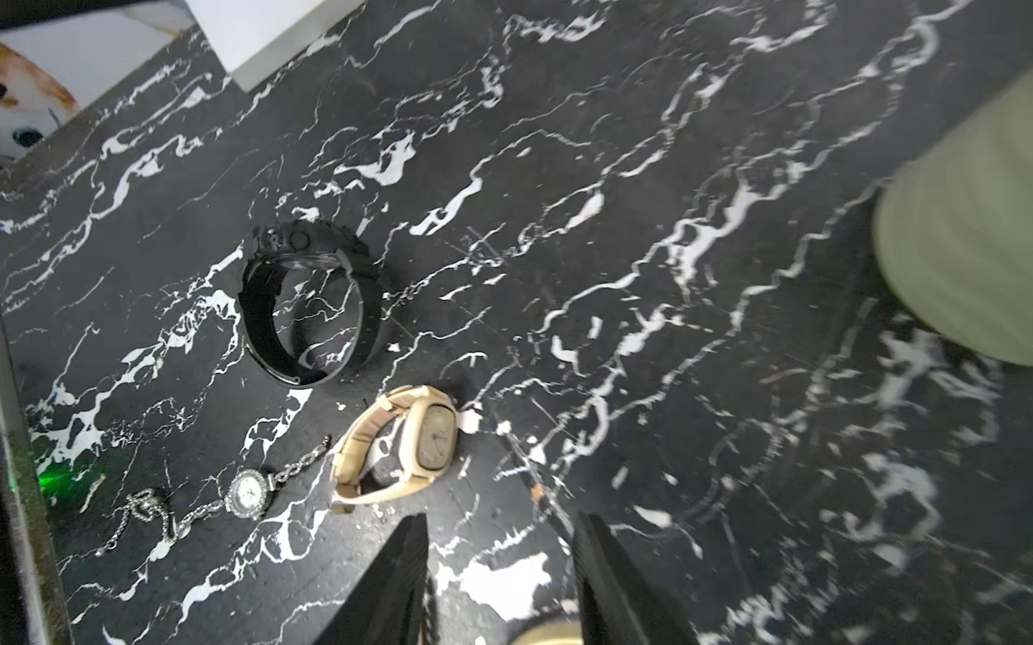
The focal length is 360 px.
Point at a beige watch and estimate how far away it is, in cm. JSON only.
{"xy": [414, 442], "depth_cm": 15.7}
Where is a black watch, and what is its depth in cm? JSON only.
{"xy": [313, 302], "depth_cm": 22.2}
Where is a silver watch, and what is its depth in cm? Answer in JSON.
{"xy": [248, 491], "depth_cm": 19.4}
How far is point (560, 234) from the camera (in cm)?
20.8
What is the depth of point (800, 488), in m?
0.162
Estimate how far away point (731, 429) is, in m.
0.171
